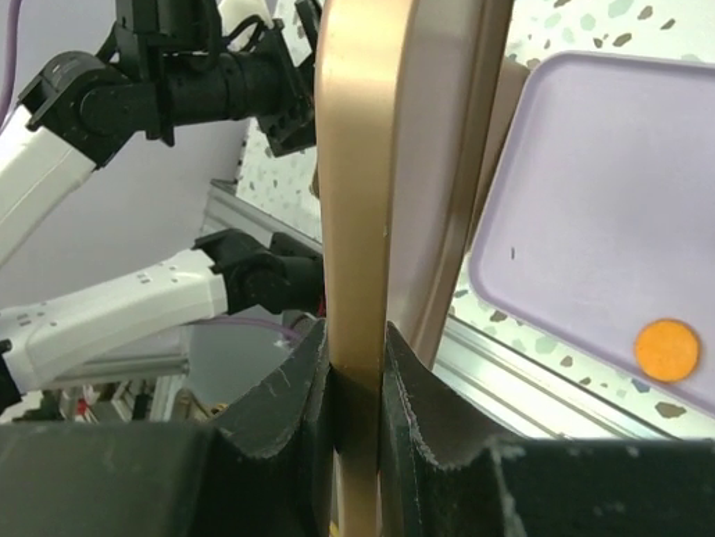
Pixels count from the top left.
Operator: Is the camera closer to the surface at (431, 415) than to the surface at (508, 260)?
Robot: yes
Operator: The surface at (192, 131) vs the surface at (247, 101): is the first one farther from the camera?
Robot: yes
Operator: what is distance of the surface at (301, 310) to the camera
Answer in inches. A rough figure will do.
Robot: 25 in
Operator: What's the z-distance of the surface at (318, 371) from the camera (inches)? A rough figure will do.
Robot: 4 in
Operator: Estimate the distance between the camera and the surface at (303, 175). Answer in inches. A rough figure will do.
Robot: 27 in
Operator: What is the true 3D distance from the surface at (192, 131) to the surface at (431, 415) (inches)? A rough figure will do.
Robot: 31 in
